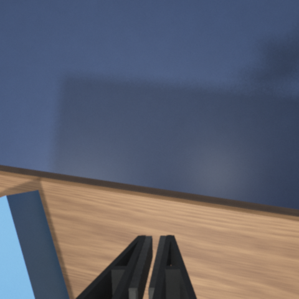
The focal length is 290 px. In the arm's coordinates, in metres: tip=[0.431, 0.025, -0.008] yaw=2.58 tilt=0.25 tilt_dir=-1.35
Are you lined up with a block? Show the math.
Block: at (9, 250)
Where the gripper would land: (188, 212)
Error right in the picture ~ -0.097 m
Error up in the picture ~ -0.019 m
Picture right, in the arm's axes = (cos(yaw), sin(yaw)) = (cos(2.58), sin(2.58)) = (-0.846, 0.533)
Picture up, in the arm's axes = (-sin(yaw), cos(yaw)) = (-0.533, -0.846)
Move = error right * picture right + error up * picture up = -0.097 * (-0.846, 0.533) + (-0.019) * (-0.533, -0.846) = (0.092, -0.036) m
Goal = tip + move = (0.431, 0.025) + (0.092, -0.036) = (0.523, -0.011) m
Distance to move = sqrt(0.092**2 + (-0.036)**2) = 0.099 m
Lined up (within 0.02 m)? 0.099 >= 0.02, so no
